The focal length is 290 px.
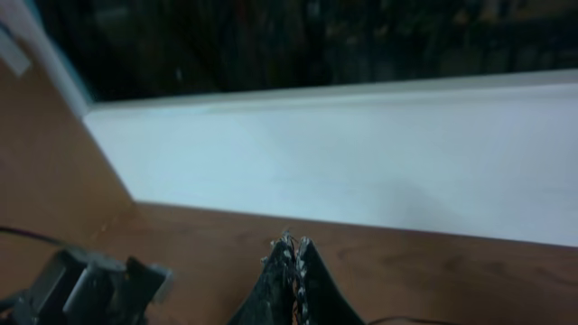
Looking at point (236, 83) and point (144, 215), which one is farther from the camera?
point (144, 215)

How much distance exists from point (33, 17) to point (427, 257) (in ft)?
3.903

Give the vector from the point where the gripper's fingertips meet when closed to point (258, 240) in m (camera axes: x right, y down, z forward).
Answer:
(-0.077, 0.186, 0.721)

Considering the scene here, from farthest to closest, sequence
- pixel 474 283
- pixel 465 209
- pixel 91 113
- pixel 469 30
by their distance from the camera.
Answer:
pixel 91 113 → pixel 465 209 → pixel 474 283 → pixel 469 30

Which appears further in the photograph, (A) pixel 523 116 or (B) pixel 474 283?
(B) pixel 474 283

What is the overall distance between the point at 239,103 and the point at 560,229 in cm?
74.3

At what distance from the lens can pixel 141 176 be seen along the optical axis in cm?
99.3

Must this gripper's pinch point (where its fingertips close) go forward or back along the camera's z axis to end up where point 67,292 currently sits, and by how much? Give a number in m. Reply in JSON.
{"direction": "forward", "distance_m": 0.185}

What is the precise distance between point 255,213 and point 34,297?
0.651m

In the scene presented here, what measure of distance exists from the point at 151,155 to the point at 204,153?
21.0 cm

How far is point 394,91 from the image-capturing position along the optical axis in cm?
56.1

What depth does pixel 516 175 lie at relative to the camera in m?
0.571

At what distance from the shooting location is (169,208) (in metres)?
1.010

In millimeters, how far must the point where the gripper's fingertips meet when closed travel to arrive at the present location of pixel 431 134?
570

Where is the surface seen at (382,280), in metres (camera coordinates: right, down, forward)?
(0.214, 0.265, 0.649)

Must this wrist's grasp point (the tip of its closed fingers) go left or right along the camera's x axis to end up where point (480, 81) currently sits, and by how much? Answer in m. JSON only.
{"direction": "right", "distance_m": 0.347}

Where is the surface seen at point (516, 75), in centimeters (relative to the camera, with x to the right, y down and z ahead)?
(40.1, -15.0, 50.6)

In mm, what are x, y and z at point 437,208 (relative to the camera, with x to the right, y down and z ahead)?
(352, 111, 678)

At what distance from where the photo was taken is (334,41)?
2.067 feet

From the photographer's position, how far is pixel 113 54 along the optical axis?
2.735 ft

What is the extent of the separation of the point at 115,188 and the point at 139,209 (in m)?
0.115

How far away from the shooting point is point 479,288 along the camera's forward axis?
23.42 inches

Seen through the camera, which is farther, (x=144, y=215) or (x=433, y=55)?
(x=144, y=215)

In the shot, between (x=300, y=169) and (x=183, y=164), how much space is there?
1.221ft

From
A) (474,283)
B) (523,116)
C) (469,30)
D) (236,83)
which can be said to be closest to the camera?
(523,116)

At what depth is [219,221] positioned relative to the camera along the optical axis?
0.910 m

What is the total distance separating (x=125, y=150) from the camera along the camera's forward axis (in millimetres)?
936
